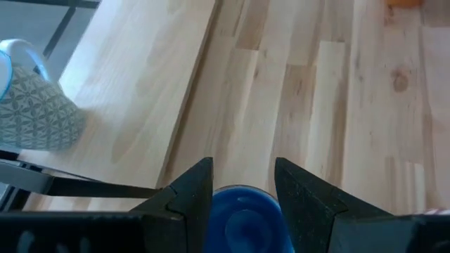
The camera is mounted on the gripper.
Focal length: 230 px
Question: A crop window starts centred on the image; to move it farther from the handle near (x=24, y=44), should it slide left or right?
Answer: right

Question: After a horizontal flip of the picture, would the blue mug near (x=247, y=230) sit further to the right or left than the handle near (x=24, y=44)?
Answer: left

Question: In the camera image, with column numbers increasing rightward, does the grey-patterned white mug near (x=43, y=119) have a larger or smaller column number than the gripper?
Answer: smaller

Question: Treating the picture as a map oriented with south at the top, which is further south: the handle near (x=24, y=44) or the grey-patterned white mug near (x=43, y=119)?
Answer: the handle

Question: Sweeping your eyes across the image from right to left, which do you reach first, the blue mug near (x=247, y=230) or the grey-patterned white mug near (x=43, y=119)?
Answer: the blue mug

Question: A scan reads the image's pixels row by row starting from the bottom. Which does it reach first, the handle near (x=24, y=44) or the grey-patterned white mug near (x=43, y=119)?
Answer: the grey-patterned white mug

